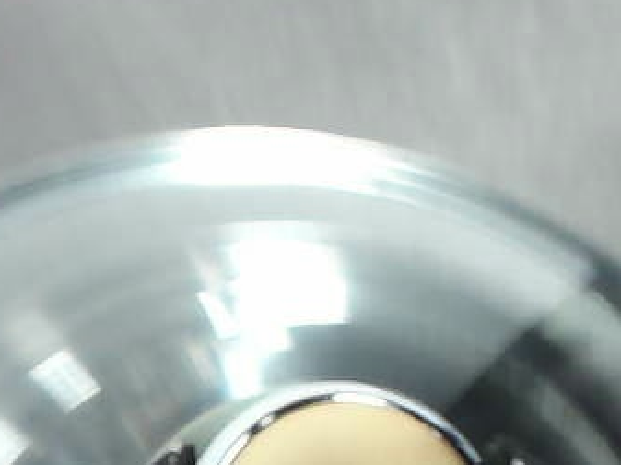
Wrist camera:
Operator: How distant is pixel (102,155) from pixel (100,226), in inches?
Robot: Approximately 0.6 in.
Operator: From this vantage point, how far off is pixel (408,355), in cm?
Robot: Approximately 18.1 cm.
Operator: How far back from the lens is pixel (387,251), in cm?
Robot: Approximately 18.4 cm.
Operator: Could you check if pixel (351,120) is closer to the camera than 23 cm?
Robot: No.
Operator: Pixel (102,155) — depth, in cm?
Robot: Approximately 18.5 cm.
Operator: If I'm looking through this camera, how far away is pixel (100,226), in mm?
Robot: Approximately 182 mm.
